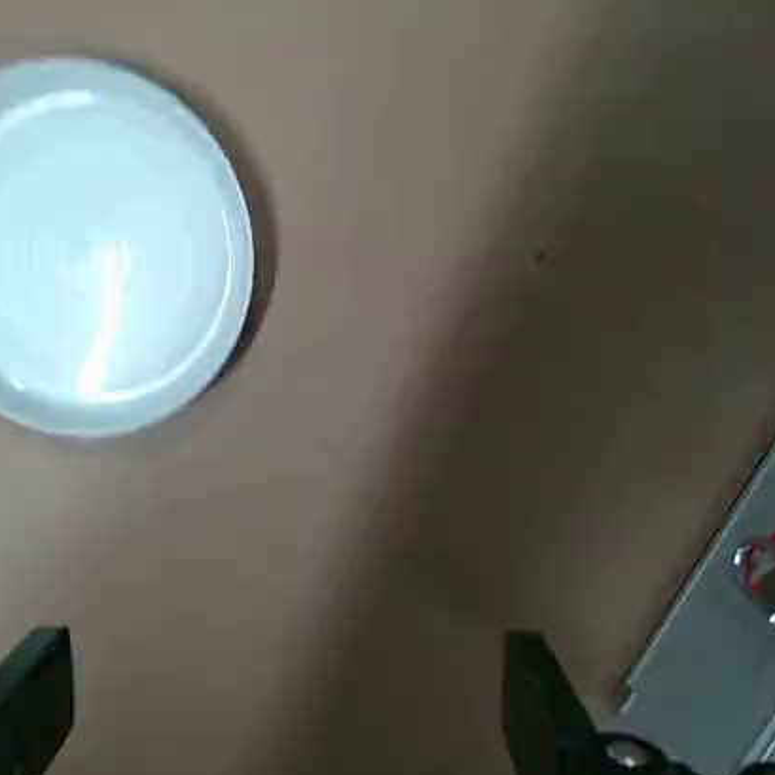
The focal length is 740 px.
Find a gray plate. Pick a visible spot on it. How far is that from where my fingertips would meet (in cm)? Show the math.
Where the fingertips would meet: at (292, 641), depth ≈ 15.6 cm
Gray plate: at (72, 247), depth ≈ 38.1 cm
Ahead = object depth − fingertip depth = 38.1 − 15.6 = 22.5 cm
Right of the fingertips ≈ -12.6 cm
Down from the fingertips ≈ -13.2 cm
Distance = √(ahead² + right² + down²) = √(22.5² + (-12.6)² + (-13.2)²) = 29.0 cm
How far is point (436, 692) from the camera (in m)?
0.431
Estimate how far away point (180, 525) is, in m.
0.417
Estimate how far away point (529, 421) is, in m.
0.393
